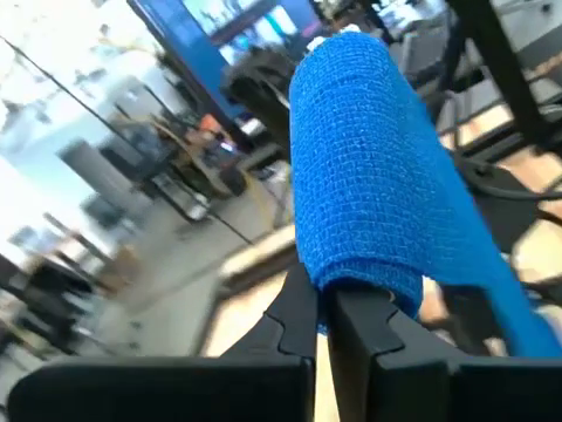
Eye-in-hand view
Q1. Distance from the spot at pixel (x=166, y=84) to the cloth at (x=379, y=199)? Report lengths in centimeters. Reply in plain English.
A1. About 505 centimeters.

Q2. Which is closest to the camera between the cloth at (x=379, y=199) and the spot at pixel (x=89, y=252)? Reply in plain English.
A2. That's the cloth at (x=379, y=199).

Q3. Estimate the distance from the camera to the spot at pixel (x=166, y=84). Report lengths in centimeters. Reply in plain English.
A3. Maybe 469 centimeters.

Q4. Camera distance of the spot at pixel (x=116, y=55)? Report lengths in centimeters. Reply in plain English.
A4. Estimated at 440 centimeters.

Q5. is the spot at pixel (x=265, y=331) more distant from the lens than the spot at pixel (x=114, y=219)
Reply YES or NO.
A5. NO

